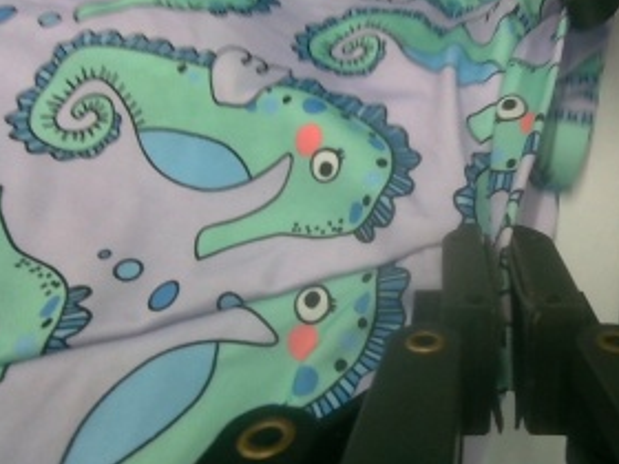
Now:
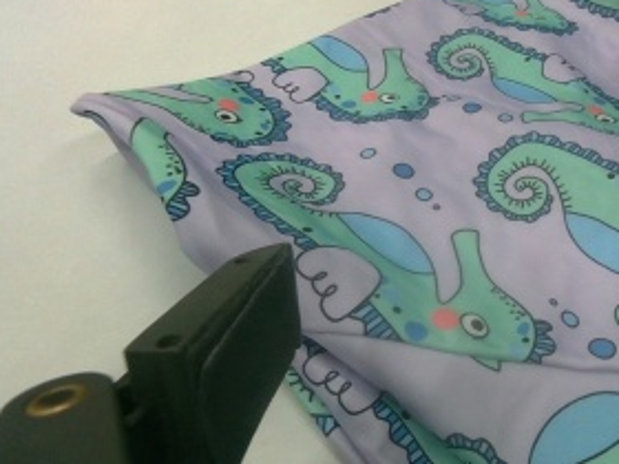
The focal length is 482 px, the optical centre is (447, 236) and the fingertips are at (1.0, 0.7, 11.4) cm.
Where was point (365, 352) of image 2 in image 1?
out of view
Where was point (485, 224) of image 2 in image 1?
[17, 174]
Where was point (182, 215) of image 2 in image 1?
out of view
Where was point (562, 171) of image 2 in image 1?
[126, 77]
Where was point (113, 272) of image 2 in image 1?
out of view
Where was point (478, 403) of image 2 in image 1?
out of view
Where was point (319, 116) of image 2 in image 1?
out of view
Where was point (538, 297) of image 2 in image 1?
[84, 253]
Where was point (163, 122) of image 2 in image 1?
out of view
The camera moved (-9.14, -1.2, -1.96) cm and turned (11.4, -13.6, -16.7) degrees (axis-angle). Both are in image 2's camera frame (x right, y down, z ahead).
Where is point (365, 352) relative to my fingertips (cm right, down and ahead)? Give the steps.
In image 1: out of view, so can't triangulate
Depth by eye ≈ 13.0 cm
Right of the camera = (x - centre x) * depth / focal length = (365 - 447) * 13.0 / 482 = -2.2 cm
Down from the camera = (y - centre y) * depth / focal length = (352 - 236) * 13.0 / 482 = 3.1 cm
From the fingertips = (right, down, depth) - fingertips = (-2.2, 3.1, 13.0) - (1.0, 0.7, 11.4) = (-3.2, 2.4, 1.6) cm
Between the fingers? no
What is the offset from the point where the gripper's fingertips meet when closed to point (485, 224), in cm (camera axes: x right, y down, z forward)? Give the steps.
In image 1: (17, 174)
Lens distortion: small
With the camera's turn undone = (17, 174) rotated by (-11.4, 13.6, 16.7) degrees = (211, 186)
Disparity in x = 211 - 485 = -274 px
Pixels from centre = 211 - 447 = -236 px
Depth = (focal length * move right - pixels from centre * move ahead) / disparity = (482 * (-9.14) - (-236) * (-1.96)) / (-274) = (-4405.48 - 462.56) / (-274) = -4868.04 / (-274) = 17.8 cm
Right of the camera = (x - centre x) * depth / focal length = (485 - 447) * 17.8 / 482 = 1.4 cm
Down from the camera = (y - centre y) * depth / focal length = (224 - 236) * 17.8 / 482 = -0.4 cm
From the fingertips = (right, down, depth) - fingertips = (1.4, -0.4, 17.8) - (1.0, 0.7, 11.4) = (0.4, -1.1, 6.4) cm
Between the fingers? no
